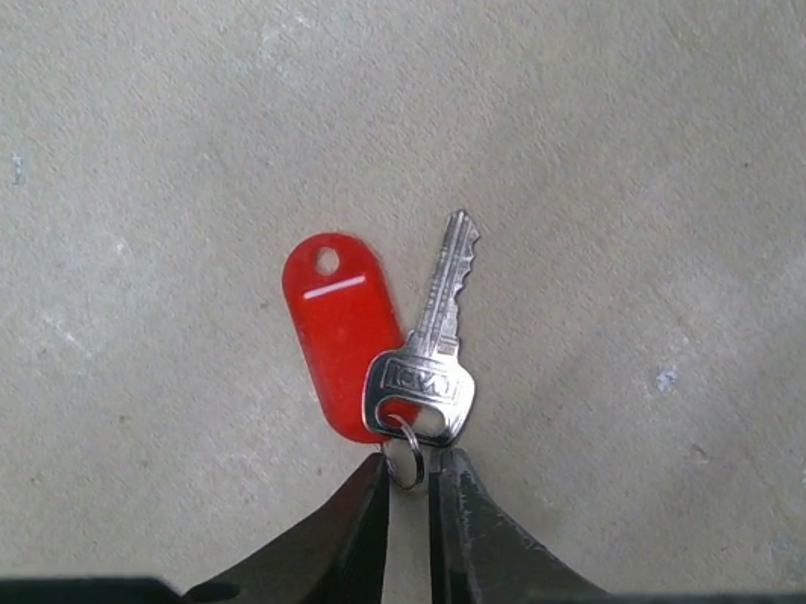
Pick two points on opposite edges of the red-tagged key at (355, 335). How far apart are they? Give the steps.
True size ≈ 2.2 cm
Edges: (303, 353), (397, 322)
Size in the image = √((397 − 303)² + (353 − 322)²) = 99 px
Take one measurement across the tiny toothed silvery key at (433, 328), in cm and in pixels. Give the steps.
True size ≈ 4.4 cm
Edges: (416, 402), (461, 211)
Size in the image = √((461 − 416)² + (402 − 211)²) = 196 px
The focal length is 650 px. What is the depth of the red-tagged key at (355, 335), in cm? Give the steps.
Distance = focal length × true size ÷ size in the image = 650 × 2.2 ÷ 99 = 14.4 cm
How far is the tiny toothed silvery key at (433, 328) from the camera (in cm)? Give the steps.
Distance = focal length × true size ÷ size in the image = 650 × 4.4 ÷ 196 = 14.6 cm
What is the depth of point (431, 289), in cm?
14.7
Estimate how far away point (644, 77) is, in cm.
13.9
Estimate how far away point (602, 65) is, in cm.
13.9
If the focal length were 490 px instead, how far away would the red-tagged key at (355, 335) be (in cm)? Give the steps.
Distance = focal length × true size ÷ size in the image = 490 × 2.2 ÷ 99 = 10.9 cm
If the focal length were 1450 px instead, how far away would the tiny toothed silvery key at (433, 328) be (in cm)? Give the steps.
Distance = focal length × true size ÷ size in the image = 1450 × 4.4 ÷ 196 = 32.6 cm
